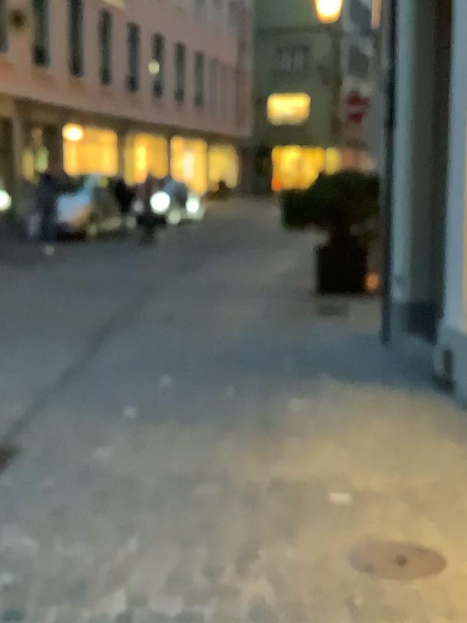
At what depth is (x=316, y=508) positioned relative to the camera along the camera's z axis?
13.1 feet

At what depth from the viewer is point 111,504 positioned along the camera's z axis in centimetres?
410

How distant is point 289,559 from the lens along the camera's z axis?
3.46 m

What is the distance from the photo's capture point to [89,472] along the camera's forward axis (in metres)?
4.56
